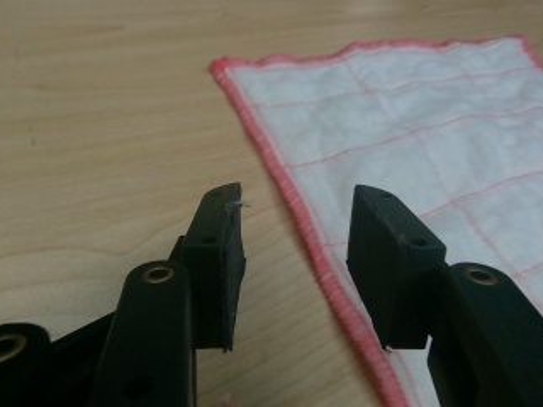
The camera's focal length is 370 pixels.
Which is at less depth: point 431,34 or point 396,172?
point 396,172
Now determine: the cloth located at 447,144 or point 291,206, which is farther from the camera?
cloth located at 447,144
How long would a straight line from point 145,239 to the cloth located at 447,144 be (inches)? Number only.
6.9
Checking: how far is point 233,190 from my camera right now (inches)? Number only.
3.9
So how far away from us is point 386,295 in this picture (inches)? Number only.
3.1
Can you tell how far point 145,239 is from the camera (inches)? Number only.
5.7
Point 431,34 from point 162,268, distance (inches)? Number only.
12.1
